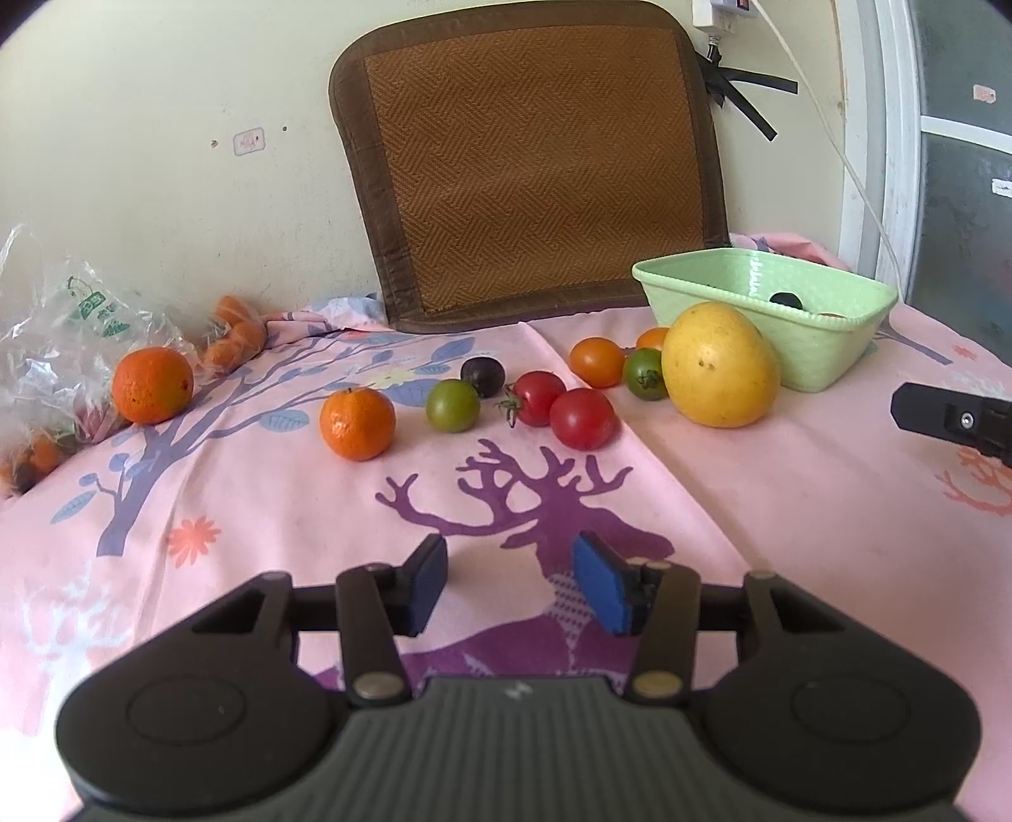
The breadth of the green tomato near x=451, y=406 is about 2.8 centimeters.
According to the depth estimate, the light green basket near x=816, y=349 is 22.3 centimeters from the camera.
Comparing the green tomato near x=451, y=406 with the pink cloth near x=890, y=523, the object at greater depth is the green tomato.
